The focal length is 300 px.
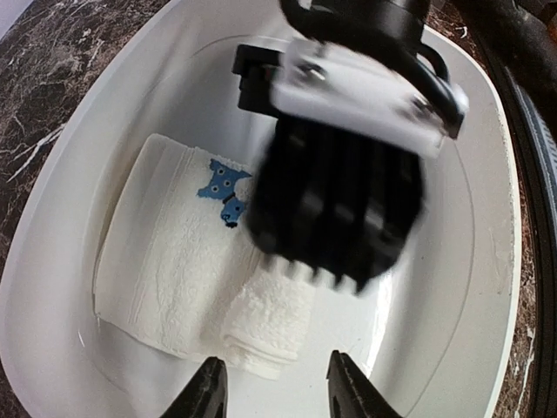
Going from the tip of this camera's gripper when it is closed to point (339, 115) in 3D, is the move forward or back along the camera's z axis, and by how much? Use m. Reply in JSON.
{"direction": "back", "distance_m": 0.037}

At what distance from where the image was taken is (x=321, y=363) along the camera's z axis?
18.6cm

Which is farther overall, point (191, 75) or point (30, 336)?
point (191, 75)

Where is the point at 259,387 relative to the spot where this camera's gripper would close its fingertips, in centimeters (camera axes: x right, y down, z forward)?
(-1.0, 6.5, 8.4)

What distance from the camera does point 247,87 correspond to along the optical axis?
0.389 feet

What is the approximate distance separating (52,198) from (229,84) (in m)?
0.18

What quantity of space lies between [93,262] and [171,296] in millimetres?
64

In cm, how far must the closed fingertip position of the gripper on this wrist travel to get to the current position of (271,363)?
5.5

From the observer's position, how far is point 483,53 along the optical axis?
339mm

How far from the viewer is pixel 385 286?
0.684 feet

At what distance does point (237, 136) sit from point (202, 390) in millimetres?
198

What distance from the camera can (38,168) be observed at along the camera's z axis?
204 millimetres

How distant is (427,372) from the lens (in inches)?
6.54

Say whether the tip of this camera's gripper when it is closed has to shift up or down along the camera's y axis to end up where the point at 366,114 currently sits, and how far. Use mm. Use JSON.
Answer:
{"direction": "up", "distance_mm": 73}

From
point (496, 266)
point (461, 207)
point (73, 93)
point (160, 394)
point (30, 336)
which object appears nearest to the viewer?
point (30, 336)

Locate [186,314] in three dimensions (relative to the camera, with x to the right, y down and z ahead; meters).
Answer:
(-0.056, 0.070, 0.186)

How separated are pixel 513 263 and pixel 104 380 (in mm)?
277

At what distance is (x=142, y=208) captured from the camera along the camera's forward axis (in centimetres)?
20.0

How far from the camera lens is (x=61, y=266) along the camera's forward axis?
0.15 metres

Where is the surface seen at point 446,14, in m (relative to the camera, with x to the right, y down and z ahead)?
(0.292, -0.325, 0.362)

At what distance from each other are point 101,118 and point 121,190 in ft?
0.18

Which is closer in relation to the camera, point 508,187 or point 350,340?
point 508,187

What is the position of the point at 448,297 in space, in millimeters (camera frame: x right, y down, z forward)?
(125, 61, 179)

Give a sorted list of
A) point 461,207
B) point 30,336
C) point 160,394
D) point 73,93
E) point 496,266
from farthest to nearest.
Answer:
point 73,93
point 461,207
point 160,394
point 496,266
point 30,336

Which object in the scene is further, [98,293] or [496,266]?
[98,293]

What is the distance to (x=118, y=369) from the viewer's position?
0.550ft

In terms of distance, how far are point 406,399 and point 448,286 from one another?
0.09 metres
